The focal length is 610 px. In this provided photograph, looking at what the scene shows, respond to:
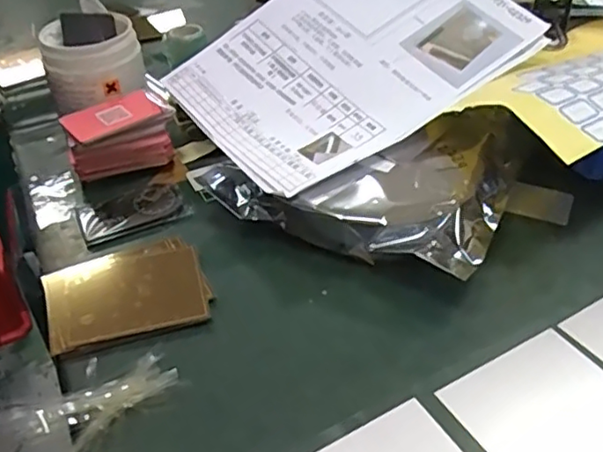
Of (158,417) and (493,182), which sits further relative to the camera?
(493,182)

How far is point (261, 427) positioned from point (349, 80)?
311 millimetres

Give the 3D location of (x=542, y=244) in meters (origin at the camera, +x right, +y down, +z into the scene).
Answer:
(0.184, 0.014, 0.477)

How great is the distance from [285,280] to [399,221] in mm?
93

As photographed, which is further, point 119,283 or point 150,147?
point 150,147

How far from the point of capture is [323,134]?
0.509 m

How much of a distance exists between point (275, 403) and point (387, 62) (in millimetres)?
317

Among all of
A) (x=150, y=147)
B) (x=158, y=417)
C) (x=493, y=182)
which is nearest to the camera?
(x=158, y=417)

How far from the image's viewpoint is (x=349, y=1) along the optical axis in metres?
0.579

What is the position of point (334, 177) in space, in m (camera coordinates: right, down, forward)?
(0.025, -0.038, 0.471)

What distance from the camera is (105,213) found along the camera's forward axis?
1.678 ft

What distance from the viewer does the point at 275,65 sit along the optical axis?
1.824 ft

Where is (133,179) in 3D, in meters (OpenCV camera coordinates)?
(-0.155, -0.043, 0.556)

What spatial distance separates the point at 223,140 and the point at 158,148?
0.075 meters

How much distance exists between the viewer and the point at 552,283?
0.443 m

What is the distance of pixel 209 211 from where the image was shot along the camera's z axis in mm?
512

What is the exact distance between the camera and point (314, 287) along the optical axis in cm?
44.6

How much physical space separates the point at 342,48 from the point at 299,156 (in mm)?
129

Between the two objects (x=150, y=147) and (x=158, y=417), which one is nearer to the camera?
(x=158, y=417)

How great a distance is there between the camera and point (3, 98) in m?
0.640

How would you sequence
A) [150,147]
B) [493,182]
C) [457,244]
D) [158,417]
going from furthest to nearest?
[150,147], [493,182], [457,244], [158,417]

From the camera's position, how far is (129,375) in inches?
15.26

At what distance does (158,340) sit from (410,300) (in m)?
0.176
